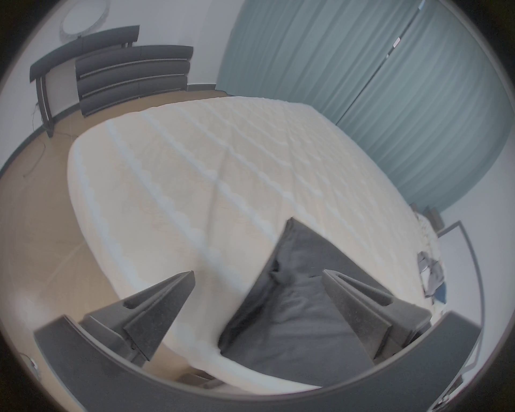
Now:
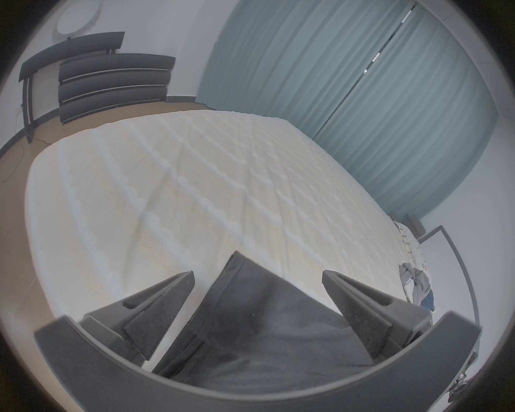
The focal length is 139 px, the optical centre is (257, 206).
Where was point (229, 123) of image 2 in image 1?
[263, 109]
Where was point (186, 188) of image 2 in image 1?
[246, 163]
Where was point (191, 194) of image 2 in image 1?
[250, 168]
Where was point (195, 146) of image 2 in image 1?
[242, 129]
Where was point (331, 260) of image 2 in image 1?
[362, 233]
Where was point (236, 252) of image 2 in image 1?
[293, 216]
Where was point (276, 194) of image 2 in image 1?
[316, 174]
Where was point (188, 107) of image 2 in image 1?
[210, 95]
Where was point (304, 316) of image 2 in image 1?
[346, 274]
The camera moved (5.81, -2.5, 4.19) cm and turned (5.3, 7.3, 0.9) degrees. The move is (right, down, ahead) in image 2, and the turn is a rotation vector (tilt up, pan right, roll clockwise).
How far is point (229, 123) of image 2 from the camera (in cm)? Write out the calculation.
Same point in image 1: (263, 109)
Lens distortion: too large to triangulate
Estimated depth ≈ 44.8 cm
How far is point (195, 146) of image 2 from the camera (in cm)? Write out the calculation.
Same point in image 1: (242, 129)
Lens distortion: too large to triangulate
Estimated depth ≈ 28.1 cm
